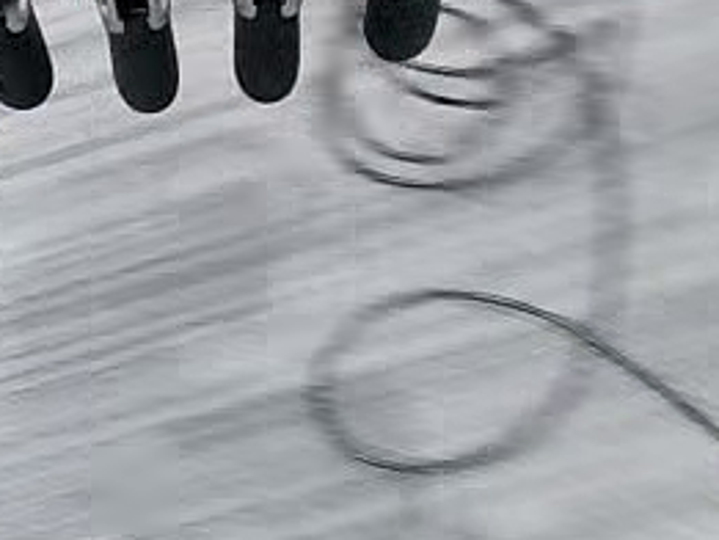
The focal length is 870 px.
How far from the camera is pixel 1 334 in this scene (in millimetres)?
650

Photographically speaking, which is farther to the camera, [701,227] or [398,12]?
[701,227]

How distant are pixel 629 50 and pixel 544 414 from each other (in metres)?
0.260

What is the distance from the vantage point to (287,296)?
0.640 m

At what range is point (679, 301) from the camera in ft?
2.052

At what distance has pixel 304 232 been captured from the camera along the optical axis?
2.110 ft

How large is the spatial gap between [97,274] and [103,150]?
98 millimetres

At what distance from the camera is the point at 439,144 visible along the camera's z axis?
0.642 meters

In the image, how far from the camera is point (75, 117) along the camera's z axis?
65.8cm

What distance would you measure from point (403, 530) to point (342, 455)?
0.061 metres

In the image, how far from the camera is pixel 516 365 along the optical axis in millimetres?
626

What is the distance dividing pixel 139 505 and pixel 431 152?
1.089ft

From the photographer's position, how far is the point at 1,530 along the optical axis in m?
0.636

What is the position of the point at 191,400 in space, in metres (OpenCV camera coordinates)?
(-0.124, 0.096, 0.638)

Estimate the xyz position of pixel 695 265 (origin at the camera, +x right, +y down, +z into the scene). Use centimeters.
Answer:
(22.0, -0.6, 62.6)

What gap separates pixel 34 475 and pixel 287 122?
0.325 metres

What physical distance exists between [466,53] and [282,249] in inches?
7.77

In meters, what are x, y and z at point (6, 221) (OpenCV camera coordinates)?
(-0.279, -0.037, 0.657)

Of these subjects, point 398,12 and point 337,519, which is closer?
point 398,12

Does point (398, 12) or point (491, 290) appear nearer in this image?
point (398, 12)

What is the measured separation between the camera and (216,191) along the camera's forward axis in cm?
64.9
